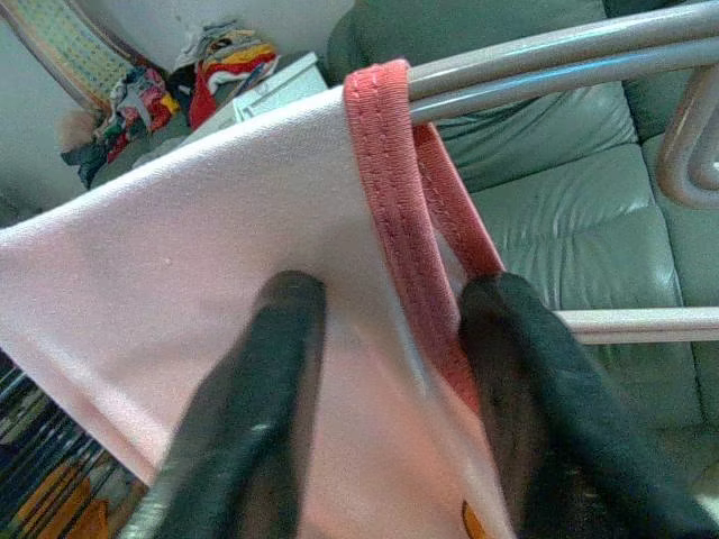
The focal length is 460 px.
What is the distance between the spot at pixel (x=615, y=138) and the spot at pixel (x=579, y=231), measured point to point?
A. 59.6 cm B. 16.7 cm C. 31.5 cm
C. 31.5 cm

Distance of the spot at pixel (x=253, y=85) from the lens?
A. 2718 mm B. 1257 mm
B. 1257 mm

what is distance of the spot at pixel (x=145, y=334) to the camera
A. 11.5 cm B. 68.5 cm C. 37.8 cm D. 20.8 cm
A. 11.5 cm

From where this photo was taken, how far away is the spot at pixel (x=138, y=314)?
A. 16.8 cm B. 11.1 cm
B. 11.1 cm

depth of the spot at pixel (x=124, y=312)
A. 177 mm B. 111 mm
B. 111 mm

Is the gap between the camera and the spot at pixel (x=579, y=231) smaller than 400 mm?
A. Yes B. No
B. No

